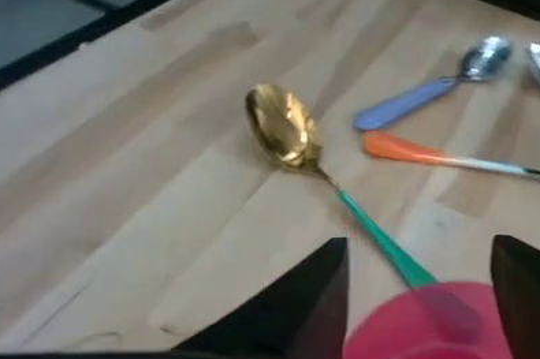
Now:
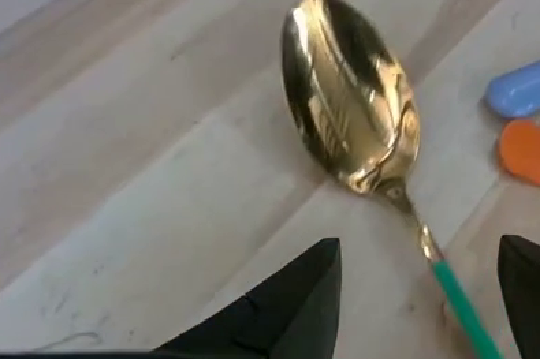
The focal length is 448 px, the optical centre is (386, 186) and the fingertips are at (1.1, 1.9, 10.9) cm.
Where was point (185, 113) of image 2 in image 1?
[194, 149]
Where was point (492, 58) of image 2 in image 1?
[357, 105]
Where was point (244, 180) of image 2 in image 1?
[233, 174]
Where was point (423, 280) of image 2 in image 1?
[336, 204]
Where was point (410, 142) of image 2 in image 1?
[317, 140]
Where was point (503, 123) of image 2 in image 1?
[365, 133]
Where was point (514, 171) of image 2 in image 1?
[374, 152]
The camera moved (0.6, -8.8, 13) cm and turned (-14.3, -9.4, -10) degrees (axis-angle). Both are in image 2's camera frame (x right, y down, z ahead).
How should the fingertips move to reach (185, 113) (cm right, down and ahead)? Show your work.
Same point in image 1: (194, 149)
Lens distortion: small
Without the rotation = (194, 149) rotated by (14.3, 9.4, 10) degrees = (286, 10)
Shift in y = 10 - 113 = -103 px
Pixels from centre = 10 - 186 = -176 px
Depth = (focal length · move down - pixels from centre · move ahead) / shift = (448 · (-8.8) - (-176) · 13) / (-103) = (-3942.4 - (-2288)) / (-103) = -1654.4 / (-103) = 16.1 cm
Right of the camera = (x - centre x) · depth / focal length = (185 - 386) · 16.1 / 448 = -7.2 cm
Down from the camera = (y - centre y) · depth / focal length = (113 - 186) · 16.1 / 448 = -2.6 cm
From the fingertips = (right, down, depth) - fingertips = (-7.2, -2.6, 16.1) - (1.1, 1.9, 10.9) = (-8.3, -4.5, 5.2) cm
Between the fingers? no
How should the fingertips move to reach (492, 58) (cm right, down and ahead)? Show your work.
Same point in image 1: (357, 105)
Lens distortion: small
Without the rotation = (357, 105) rotated by (14.3, 9.4, 10) degrees = (458, -17)
Shift in y = -17 - 58 = -75 px
Pixels from centre = -17 - 186 = -203 px
Depth = (focal length · move down - pixels from centre · move ahead) / shift = (448 · (-8.8) - (-203) · 13) / (-75) = (-3942.4 - (-2639)) / (-75) = -1303.4 / (-75) = 17.4 cm
Right of the camera = (x - centre x) · depth / focal length = (492 - 386) · 17.4 / 448 = 4.1 cm
Down from the camera = (y - centre y) · depth / focal length = (58 - 186) · 17.4 / 448 = -5.0 cm
From the fingertips = (right, down, depth) - fingertips = (4.1, -5.0, 17.4) - (1.1, 1.9, 10.9) = (3.0, -6.9, 6.5) cm
Between the fingers? no
